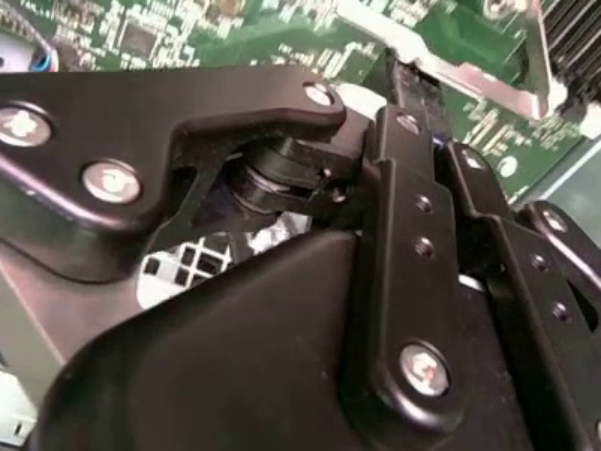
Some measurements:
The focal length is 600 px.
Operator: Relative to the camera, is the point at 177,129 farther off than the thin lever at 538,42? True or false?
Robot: False.
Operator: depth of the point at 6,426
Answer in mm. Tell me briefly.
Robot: From the viewpoint of this photo, the point at 6,426 is 255 millimeters away.
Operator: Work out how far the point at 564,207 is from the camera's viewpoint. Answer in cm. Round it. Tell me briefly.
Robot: The camera is separated from the point at 564,207 by 22 centimeters.
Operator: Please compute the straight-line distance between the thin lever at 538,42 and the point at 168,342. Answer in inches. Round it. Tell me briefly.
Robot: The straight-line distance between the thin lever at 538,42 and the point at 168,342 is 7 inches.
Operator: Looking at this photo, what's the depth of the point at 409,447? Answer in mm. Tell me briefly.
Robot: The camera is separated from the point at 409,447 by 65 millimeters.
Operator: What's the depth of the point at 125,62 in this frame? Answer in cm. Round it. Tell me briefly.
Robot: Along the camera's viewing axis, the point at 125,62 is 22 centimeters out.
